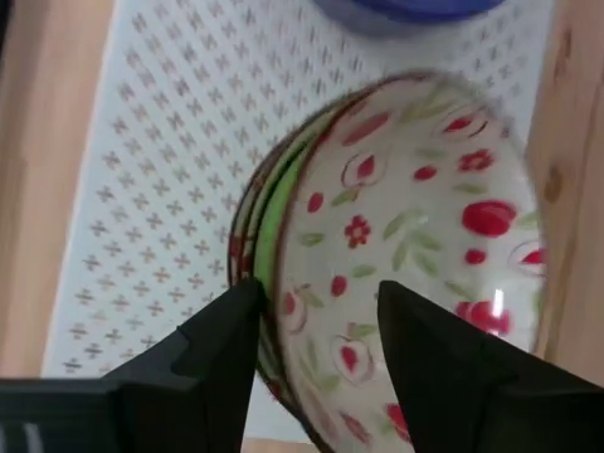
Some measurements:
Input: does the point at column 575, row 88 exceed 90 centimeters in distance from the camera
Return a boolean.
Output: False
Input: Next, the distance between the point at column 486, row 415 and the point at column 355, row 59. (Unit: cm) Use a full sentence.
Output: The segment joining the point at column 486, row 415 and the point at column 355, row 59 has a length of 18.0 centimeters.
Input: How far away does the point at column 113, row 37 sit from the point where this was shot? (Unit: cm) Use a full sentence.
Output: Seen from the camera, the point at column 113, row 37 lies at a depth of 18.3 centimeters.
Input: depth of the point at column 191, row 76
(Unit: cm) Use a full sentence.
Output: Along the camera's viewing axis, the point at column 191, row 76 is 19.0 centimeters out.
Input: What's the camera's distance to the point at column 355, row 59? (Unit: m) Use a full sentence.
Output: The distance between the lens and the point at column 355, row 59 is 0.203 meters.
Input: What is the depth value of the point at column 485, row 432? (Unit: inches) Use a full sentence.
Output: The point at column 485, row 432 lies at roughly 2.4 inches from the camera.
